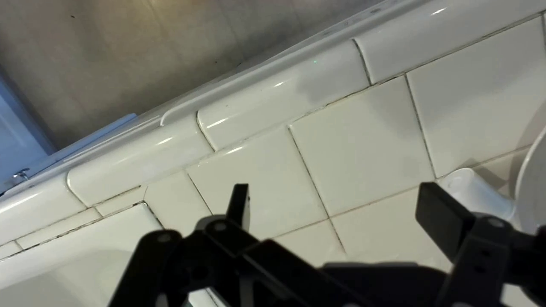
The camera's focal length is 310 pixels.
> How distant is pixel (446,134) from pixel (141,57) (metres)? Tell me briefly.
approx 1.177 m
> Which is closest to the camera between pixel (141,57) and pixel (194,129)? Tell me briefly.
Pixel (194,129), I think.
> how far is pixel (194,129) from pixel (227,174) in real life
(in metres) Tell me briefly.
Roughly 0.054 m in a straight line.
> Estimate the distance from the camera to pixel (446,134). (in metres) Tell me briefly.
Around 0.284 m.
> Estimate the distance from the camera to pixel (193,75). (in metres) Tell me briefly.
Around 1.211 m.
